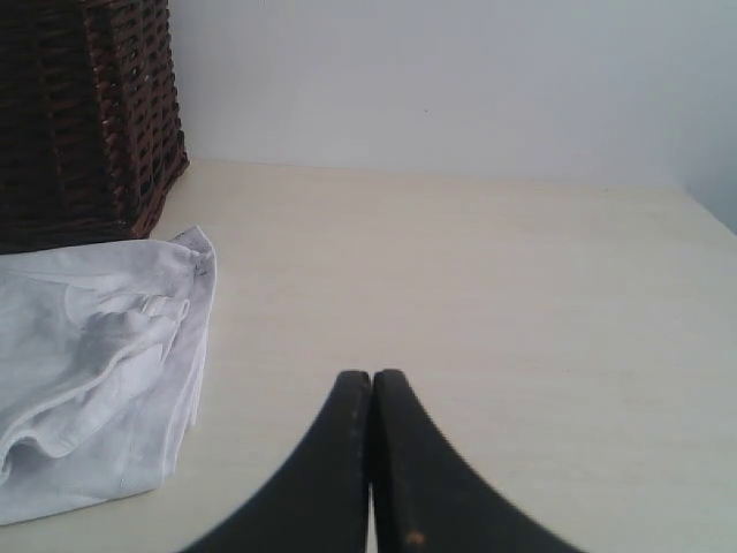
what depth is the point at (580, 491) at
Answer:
323 mm
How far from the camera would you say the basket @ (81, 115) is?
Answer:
425 mm
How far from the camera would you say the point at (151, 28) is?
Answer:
496 mm
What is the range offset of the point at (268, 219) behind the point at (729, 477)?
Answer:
220 mm
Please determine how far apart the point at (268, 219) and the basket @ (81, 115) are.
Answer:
191 mm
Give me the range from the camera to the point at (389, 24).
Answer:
611 mm
